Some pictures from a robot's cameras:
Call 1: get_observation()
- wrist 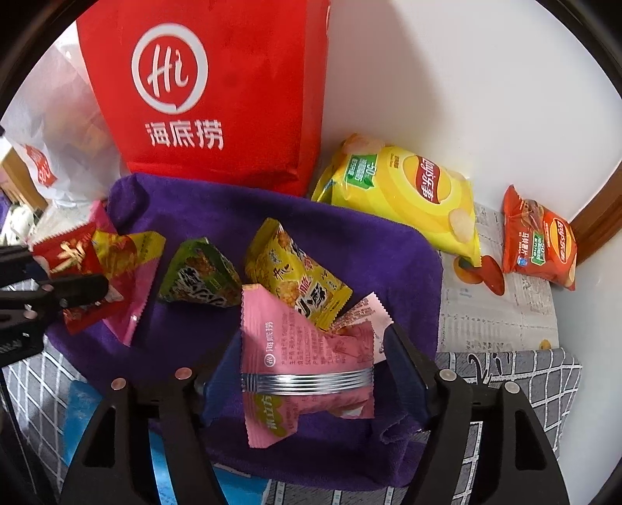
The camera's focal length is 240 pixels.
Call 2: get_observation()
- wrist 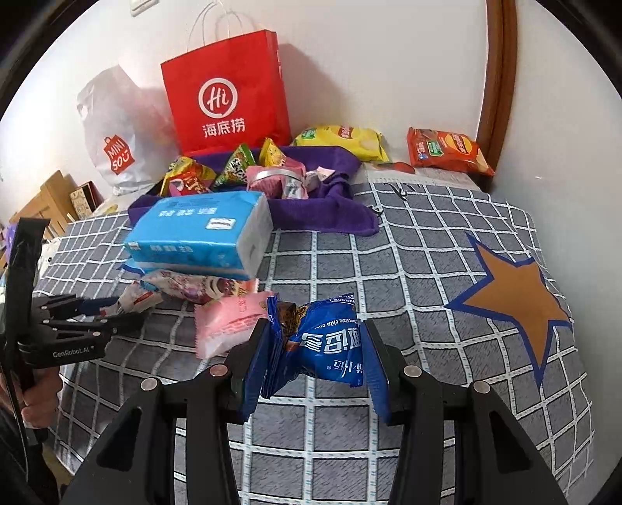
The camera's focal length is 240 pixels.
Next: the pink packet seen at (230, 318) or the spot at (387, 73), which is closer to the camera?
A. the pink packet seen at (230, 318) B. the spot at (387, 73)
A. the pink packet seen at (230, 318)

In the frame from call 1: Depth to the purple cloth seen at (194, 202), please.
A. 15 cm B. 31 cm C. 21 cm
C. 21 cm

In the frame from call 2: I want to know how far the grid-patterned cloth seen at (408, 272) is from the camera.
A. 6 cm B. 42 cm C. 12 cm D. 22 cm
D. 22 cm

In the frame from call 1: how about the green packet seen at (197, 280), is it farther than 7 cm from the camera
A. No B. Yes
B. Yes

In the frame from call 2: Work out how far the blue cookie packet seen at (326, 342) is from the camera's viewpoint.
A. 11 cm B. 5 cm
A. 11 cm

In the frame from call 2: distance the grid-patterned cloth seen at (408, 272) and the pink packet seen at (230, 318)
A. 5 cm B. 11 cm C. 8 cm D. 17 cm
D. 17 cm

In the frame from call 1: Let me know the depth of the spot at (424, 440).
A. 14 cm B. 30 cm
A. 14 cm

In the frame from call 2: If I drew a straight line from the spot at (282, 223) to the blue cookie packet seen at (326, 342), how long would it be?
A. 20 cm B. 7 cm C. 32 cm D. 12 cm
A. 20 cm

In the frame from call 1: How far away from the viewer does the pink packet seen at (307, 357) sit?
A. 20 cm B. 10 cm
B. 10 cm

